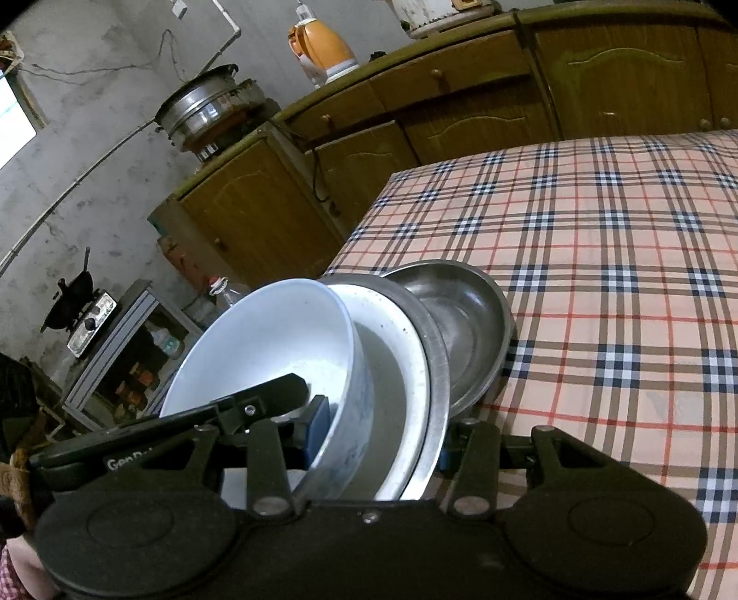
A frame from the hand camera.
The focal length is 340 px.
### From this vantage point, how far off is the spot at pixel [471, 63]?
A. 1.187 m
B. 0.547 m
B

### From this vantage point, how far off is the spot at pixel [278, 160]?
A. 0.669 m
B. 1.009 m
B

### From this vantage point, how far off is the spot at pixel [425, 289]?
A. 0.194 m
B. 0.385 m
B

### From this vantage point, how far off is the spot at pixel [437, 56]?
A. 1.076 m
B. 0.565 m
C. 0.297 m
B

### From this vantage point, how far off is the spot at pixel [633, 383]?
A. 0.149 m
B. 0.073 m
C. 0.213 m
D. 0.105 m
C

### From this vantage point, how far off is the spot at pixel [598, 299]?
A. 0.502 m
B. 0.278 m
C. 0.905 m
B

